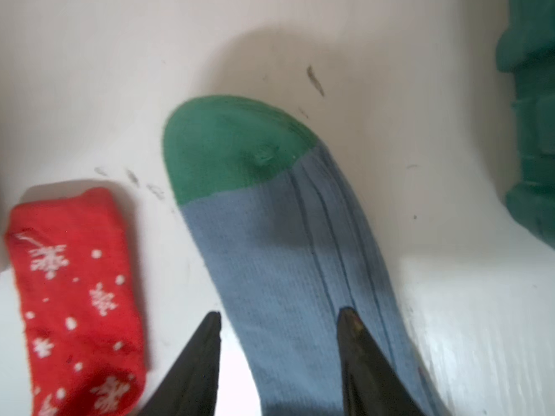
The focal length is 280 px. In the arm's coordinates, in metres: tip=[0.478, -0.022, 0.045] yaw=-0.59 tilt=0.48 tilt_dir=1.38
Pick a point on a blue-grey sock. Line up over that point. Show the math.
Blue-grey sock: at (279, 235)
Going straight down, the gripper lands at: (283, 298)
Error right in the image ≈ -0.001 m
Error up in the image ≈ 0.026 m
Image right, in the arm's axes = (cos(yaw), sin(yaw)) = (cos(-0.59), sin(-0.59)) = (0.831, -0.556)
Image up, in the arm's axes = (-sin(yaw), cos(yaw)) = (0.556, 0.831)
Move = error right * image right + error up * image up = -0.001 * (0.831, -0.556) + 0.026 * (0.556, 0.831) = (0.014, 0.022) m
Target = tip + move = (0.478, -0.022) + (0.014, 0.022) = (0.492, 0.000) m
Distance to move = sqrt(0.014^2 + 0.022^2) = 0.026 m
Lined up before the move (within 0.02 m)? 0.026 >= 0.02, so no
